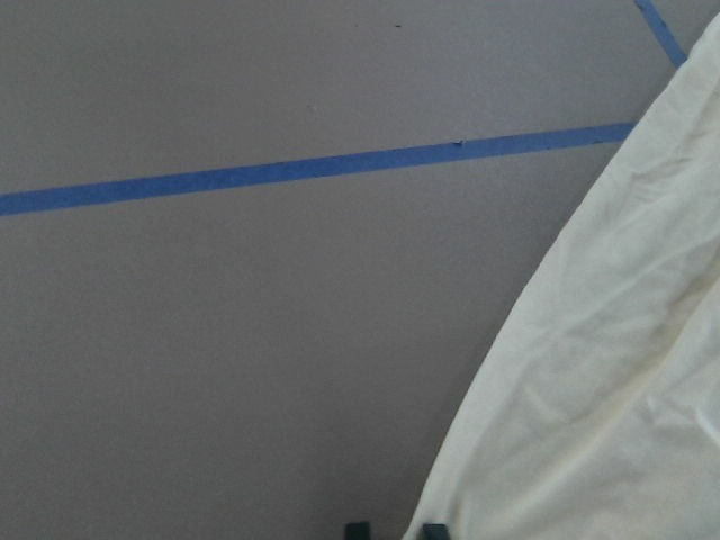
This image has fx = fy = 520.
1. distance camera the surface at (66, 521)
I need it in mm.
154 millimeters.
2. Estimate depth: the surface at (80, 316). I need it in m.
0.182 meters.
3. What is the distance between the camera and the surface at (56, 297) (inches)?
7.3 inches.
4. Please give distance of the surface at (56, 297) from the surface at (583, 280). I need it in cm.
19.4 centimeters.
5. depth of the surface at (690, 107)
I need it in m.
0.252 meters.
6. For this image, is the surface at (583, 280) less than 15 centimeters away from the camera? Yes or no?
No.
